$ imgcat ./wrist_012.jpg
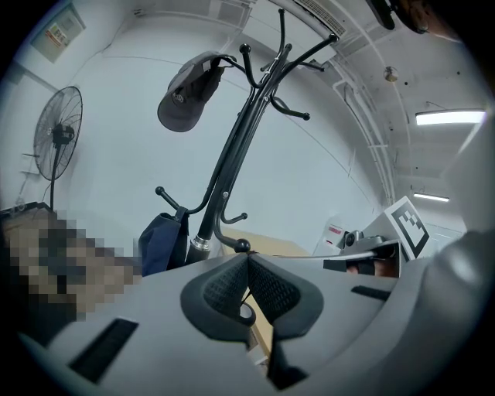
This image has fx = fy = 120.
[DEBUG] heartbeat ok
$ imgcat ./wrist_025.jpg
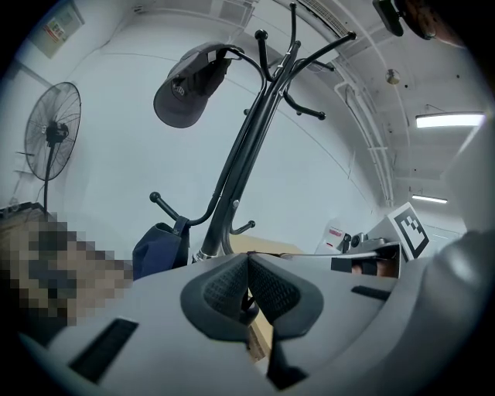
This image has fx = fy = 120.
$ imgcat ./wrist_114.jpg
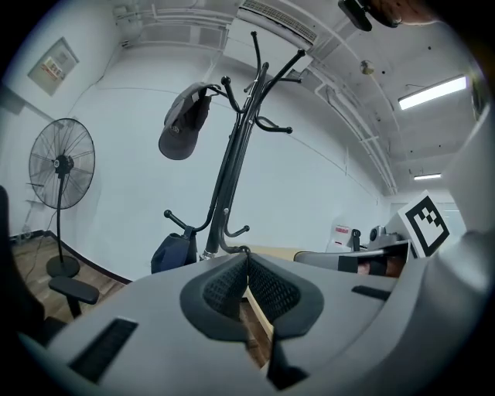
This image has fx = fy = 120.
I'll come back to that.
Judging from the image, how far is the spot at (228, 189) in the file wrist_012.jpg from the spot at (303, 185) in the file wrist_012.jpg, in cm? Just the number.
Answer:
141.6
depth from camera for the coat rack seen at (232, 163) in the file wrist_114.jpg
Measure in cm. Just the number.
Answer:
28.6
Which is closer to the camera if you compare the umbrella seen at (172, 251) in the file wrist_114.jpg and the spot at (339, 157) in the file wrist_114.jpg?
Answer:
umbrella seen at (172, 251) in the file wrist_114.jpg
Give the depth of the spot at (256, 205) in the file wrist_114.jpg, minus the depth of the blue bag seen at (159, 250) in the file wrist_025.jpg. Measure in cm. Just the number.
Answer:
106.3
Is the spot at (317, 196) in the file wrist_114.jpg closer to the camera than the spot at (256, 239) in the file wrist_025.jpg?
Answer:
No.
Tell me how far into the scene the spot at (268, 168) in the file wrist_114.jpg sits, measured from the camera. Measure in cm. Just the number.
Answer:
129.6
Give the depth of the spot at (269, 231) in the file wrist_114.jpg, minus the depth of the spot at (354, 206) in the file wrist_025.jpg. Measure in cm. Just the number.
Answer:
-79.5
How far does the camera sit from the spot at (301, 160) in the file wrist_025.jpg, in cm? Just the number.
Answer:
134.0
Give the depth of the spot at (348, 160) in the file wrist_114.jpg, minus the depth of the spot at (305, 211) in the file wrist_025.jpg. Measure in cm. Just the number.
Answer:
48.1
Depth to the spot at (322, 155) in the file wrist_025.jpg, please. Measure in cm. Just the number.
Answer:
148.0
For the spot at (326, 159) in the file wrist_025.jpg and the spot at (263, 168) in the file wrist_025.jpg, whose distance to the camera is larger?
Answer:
spot at (326, 159) in the file wrist_025.jpg
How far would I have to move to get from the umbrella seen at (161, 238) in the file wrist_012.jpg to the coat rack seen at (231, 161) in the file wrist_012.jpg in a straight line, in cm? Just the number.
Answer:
22.5
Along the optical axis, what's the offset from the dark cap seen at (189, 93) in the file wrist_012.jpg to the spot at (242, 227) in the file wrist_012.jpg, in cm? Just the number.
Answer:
94.3
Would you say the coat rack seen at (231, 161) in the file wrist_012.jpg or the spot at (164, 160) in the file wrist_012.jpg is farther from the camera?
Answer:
spot at (164, 160) in the file wrist_012.jpg
